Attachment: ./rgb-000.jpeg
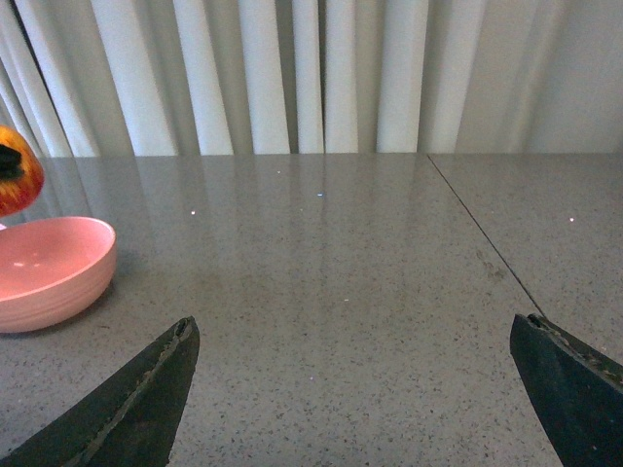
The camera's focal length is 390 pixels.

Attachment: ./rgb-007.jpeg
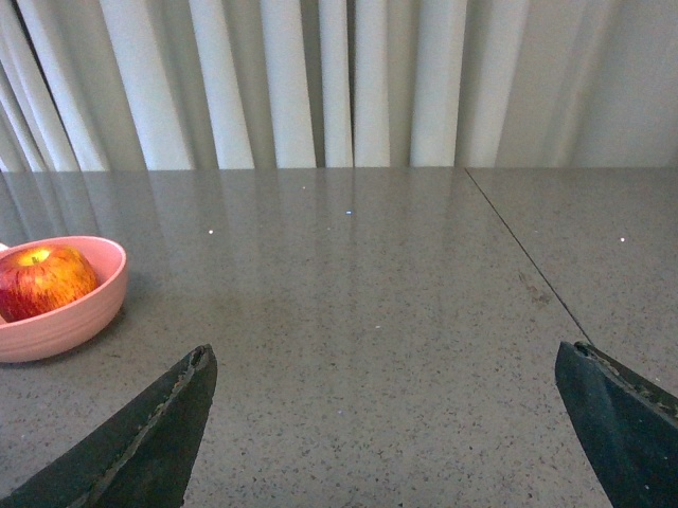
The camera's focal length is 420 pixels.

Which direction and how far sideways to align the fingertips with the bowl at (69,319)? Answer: 20.6 cm left
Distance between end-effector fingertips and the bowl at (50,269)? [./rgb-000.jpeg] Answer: 39.3 cm
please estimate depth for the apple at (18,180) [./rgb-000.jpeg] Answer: 32.0 cm
